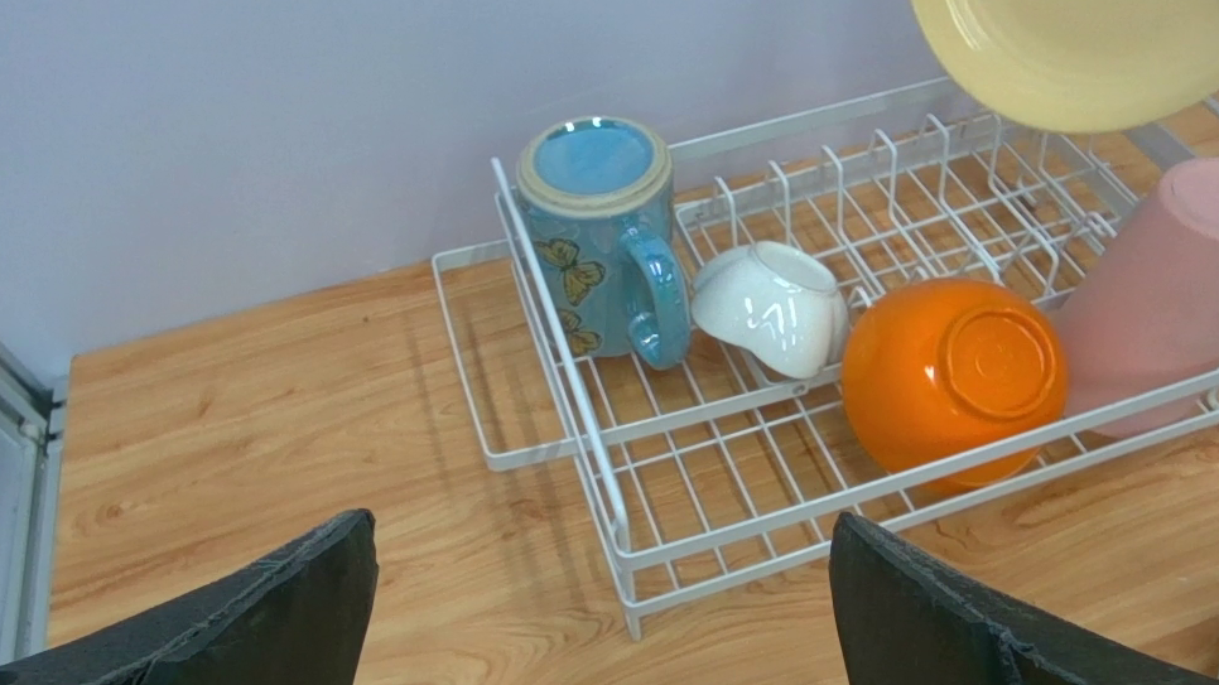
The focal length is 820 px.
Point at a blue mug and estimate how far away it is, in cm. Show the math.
Location: (607, 237)
Endpoints: (585, 119), (614, 356)
Span in the image = sqrt((614 - 585)^2 + (356 - 119)^2) = 239 px
Actual span: about 13.6 cm
Distance = focal length * actual span / span in the image = 820 * 13.6 / 239 = 46.7 cm
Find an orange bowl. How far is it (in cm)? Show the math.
Location: (949, 376)
Endpoints: (921, 281), (974, 447)
Span in the image = sqrt((974 - 921)^2 + (447 - 281)^2) = 174 px
Actual span: about 8.9 cm
Distance = focal length * actual span / span in the image = 820 * 8.9 / 174 = 41.9 cm
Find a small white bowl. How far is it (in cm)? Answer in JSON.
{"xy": [769, 305], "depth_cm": 44.2}
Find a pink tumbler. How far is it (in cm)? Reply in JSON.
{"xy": [1176, 266], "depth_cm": 36.9}
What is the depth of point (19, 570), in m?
0.545
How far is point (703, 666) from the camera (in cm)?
43.8
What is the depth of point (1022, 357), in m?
0.393
